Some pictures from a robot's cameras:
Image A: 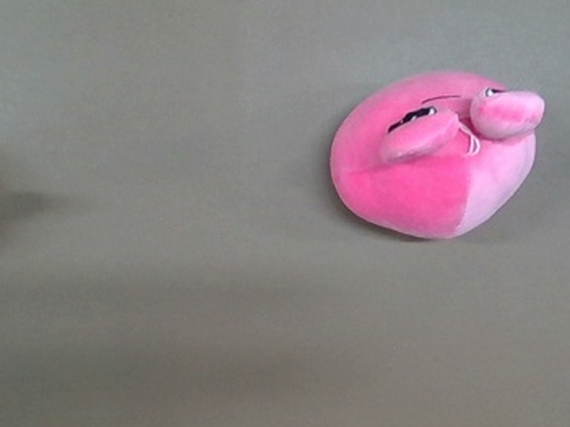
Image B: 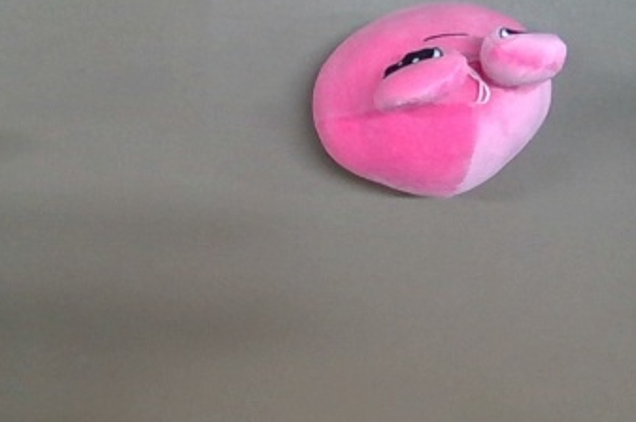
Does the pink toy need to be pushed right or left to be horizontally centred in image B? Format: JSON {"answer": "left"}
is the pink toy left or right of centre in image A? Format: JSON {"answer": "right"}
